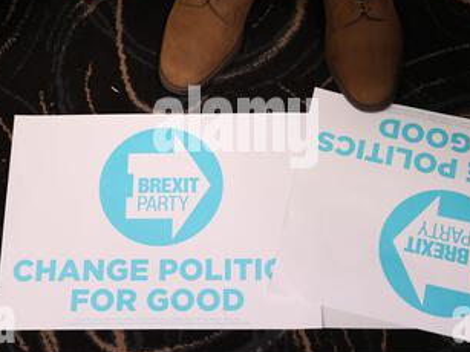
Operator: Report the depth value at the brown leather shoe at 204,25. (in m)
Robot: 1.130 meters
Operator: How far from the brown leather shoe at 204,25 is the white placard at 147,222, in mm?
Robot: 273 millimeters
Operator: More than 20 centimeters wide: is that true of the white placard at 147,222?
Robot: yes
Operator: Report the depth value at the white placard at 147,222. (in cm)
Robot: 111.4 centimeters
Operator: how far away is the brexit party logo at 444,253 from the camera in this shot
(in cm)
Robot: 109.8 centimeters
